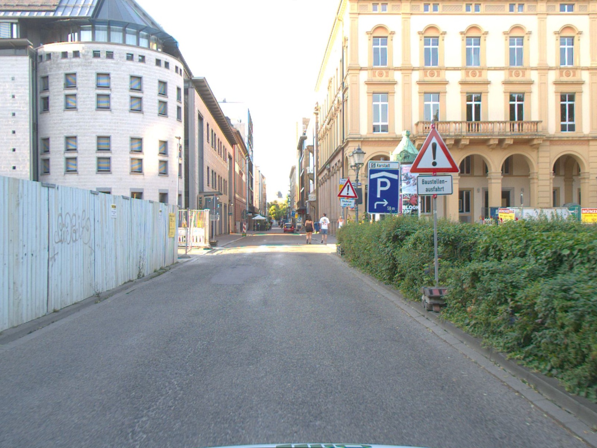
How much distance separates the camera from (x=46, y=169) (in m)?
37.0

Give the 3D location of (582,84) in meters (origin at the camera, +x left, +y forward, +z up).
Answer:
(-21.50, 45.75, 10.02)

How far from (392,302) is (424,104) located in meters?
35.9

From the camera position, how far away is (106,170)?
3636 cm

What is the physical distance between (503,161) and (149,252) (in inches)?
1381

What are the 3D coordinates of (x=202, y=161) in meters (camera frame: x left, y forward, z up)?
(7.88, 49.30, 4.91)

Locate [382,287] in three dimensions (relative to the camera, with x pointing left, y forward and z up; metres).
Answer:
(-1.96, 14.10, -1.41)

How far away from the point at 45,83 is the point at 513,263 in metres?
35.5

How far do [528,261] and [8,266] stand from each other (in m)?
7.01

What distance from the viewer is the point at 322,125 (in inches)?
2765

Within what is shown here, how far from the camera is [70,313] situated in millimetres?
10127

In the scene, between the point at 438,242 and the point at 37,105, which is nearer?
the point at 438,242

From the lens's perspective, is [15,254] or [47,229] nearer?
[15,254]

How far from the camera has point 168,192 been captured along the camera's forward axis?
38646 millimetres

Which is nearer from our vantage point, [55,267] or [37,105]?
[55,267]

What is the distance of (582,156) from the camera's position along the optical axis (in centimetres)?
4565

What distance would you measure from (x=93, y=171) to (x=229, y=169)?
42291 mm

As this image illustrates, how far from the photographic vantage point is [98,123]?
118ft

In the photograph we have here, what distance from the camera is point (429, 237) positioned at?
38.2 feet

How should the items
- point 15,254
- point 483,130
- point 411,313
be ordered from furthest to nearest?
point 483,130 > point 411,313 > point 15,254

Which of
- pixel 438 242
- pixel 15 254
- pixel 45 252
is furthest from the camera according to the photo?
pixel 438 242

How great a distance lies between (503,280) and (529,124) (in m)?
40.8

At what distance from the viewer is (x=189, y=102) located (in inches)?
1748
